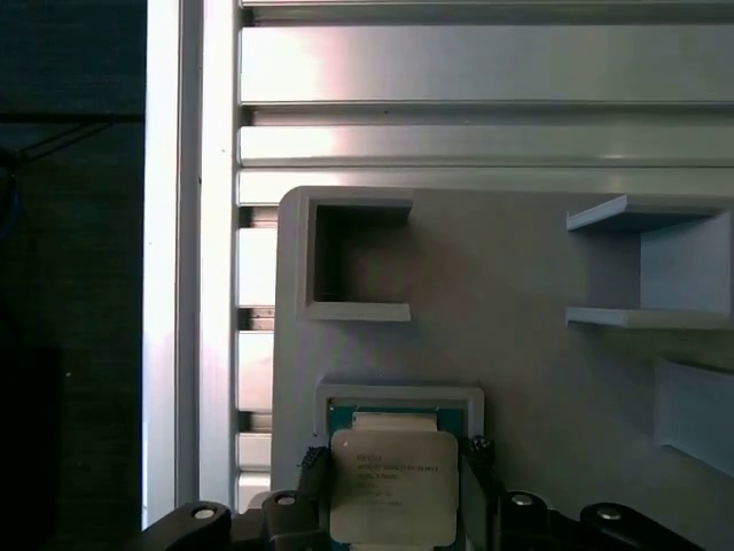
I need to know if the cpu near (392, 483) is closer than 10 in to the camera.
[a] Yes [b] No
[a]
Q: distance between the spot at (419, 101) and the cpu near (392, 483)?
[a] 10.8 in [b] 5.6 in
[b]
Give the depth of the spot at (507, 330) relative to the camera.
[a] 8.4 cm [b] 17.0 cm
[b]
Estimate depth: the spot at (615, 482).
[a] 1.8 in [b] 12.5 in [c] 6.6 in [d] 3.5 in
[c]
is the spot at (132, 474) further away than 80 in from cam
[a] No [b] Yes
[a]
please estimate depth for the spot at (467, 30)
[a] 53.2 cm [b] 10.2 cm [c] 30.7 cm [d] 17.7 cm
[d]
